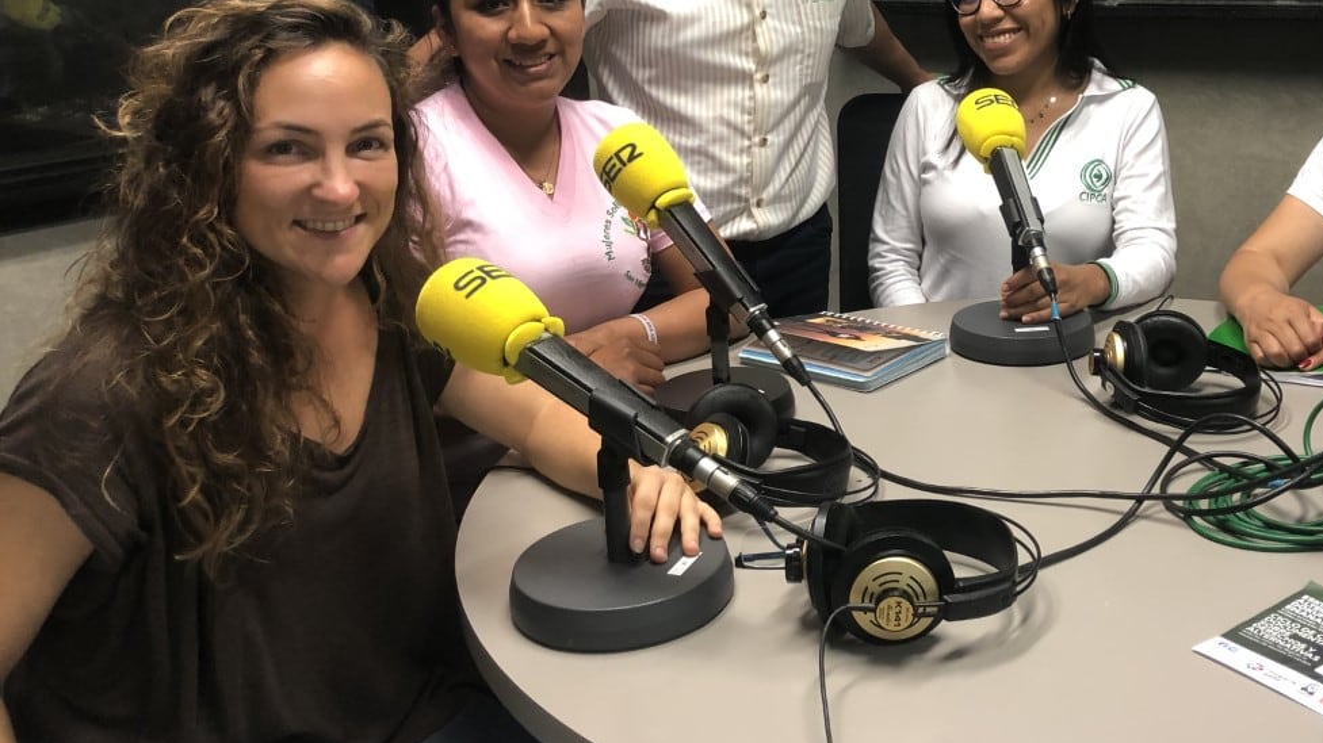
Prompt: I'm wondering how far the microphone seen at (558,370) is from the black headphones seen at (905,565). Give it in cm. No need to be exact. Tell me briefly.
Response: Around 24cm.

